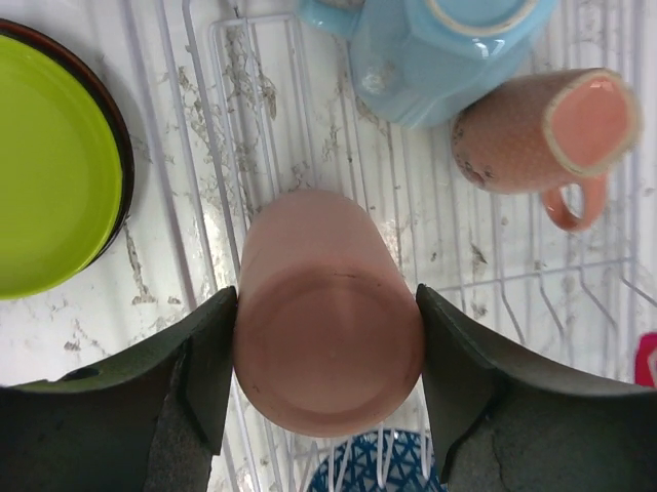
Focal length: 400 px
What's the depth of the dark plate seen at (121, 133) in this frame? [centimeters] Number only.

23.7

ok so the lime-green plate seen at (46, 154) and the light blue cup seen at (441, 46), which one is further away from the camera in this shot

lime-green plate

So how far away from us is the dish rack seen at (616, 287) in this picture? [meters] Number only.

0.320

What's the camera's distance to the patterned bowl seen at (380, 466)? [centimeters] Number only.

29.3

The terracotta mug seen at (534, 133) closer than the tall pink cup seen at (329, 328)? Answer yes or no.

no

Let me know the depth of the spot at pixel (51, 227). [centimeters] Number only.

24.9

